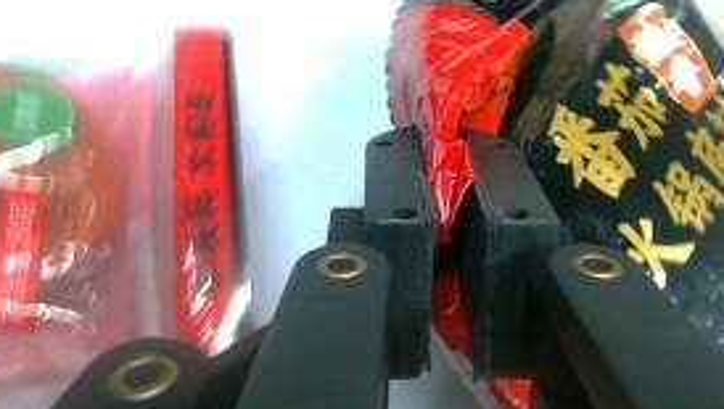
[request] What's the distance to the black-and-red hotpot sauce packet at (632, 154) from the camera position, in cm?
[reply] around 13.8 cm
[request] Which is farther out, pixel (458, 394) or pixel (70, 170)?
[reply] pixel (458, 394)
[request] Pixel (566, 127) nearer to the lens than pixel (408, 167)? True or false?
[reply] false
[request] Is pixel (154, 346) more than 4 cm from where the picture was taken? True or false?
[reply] true
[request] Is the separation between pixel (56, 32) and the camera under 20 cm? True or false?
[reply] true
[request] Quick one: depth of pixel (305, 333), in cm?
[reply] around 6.4 cm
